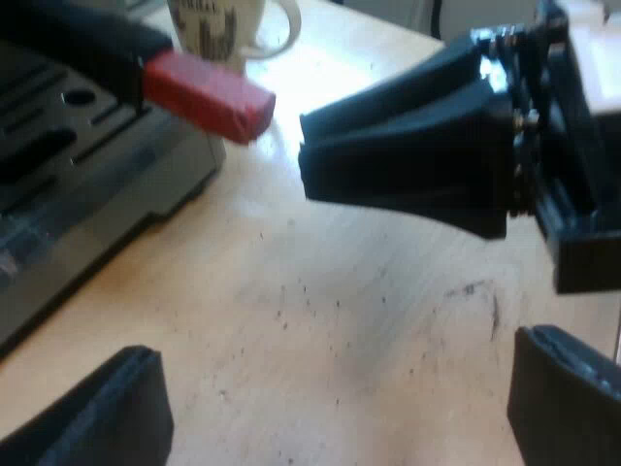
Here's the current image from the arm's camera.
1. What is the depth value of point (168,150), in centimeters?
Around 35cm.
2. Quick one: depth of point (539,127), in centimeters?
19cm, roughly.
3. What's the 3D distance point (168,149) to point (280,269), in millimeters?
Straight line: 98mm.
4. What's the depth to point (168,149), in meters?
About 0.35m from the camera.
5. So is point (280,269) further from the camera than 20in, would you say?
No.
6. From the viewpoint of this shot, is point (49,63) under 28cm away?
No.
